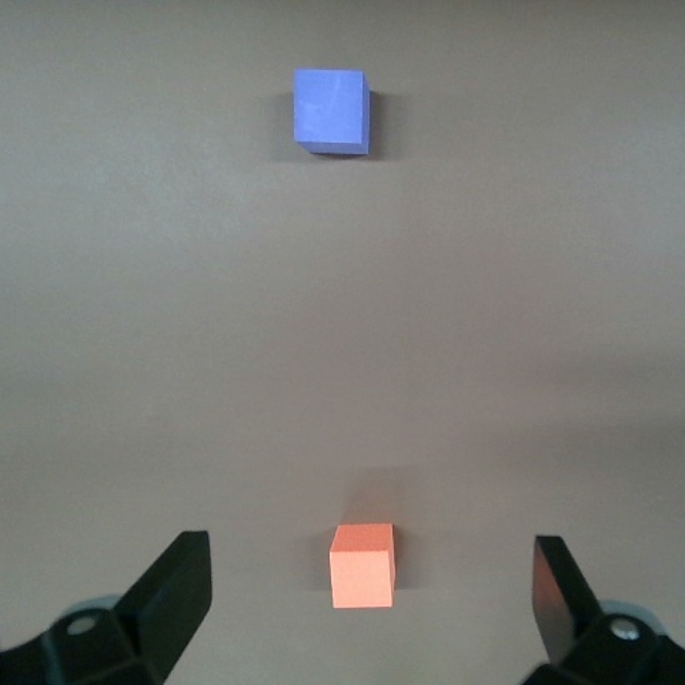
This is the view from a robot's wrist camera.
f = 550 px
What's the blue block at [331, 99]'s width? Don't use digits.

Six centimetres.

